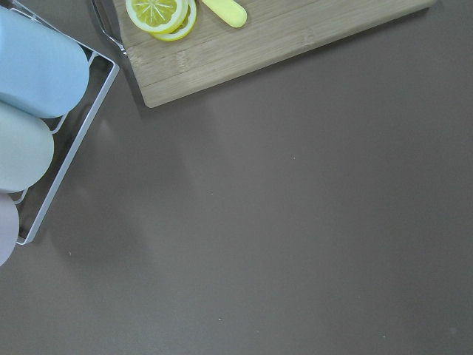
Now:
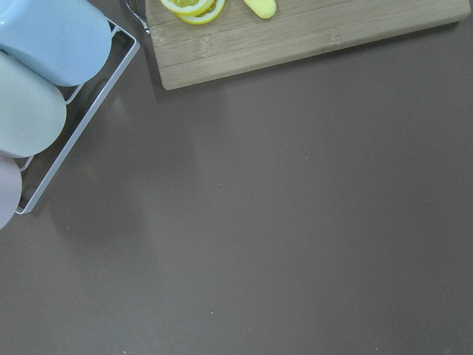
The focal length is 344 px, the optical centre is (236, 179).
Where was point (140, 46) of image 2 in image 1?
[119, 69]
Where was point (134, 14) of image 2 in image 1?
[110, 37]
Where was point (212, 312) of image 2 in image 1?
[219, 318]
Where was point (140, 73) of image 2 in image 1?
[123, 94]
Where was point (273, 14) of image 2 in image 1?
[244, 22]
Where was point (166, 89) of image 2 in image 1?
[149, 107]
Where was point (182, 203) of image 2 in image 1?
[178, 215]
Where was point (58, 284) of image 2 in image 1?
[66, 308]
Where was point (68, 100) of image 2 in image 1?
[55, 129]
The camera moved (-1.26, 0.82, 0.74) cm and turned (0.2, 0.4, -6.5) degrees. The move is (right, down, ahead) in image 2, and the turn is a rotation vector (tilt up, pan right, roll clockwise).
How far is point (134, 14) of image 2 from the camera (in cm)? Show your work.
Match in image 1: (110, 37)
Lens distortion: small
Corrected for the turn = (110, 37) rotated by (-0.2, -0.4, 6.5) degrees = (124, 25)
Parallax in y = 25 - 14 = 11 px
Pixels from centre = 25 - 179 = -154 px
Depth = (focal length · move down - pixels from centre · move ahead) / parallax = (344 · 0.82 - (-154) · 0.74) / 11 = (282.08 - (-113.96)) / 11 = 396.04 / 11 = 36.0 cm
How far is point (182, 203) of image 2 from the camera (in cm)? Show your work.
Match in image 1: (178, 215)
Lens distortion: small
Corrected for the turn = (178, 215) rotated by (-0.2, -0.4, 6.5) degrees = (172, 209)
Parallax in x = 172 - 182 = -10 px
Pixels from centre = 172 - 236 = -64 px
Depth = (focal length · move right - pixels from centre · move ahead) / parallax = (344 · (-1.26) - (-64) · 0.74) / (-10) = (-433.44 - (-47.36)) / (-10) = -386.08 / (-10) = 38.6 cm
